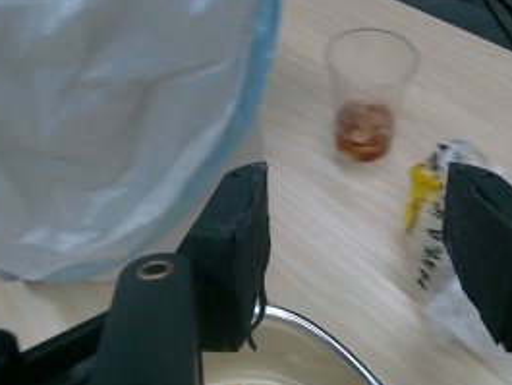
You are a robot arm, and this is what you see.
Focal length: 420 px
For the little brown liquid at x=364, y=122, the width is 1.8 inches.
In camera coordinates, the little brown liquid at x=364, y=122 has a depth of 13.0 inches.
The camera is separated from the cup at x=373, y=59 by 13.3 inches.
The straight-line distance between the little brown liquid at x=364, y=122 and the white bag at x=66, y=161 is 8.0 inches.
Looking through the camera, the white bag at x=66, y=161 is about 8.7 inches away.
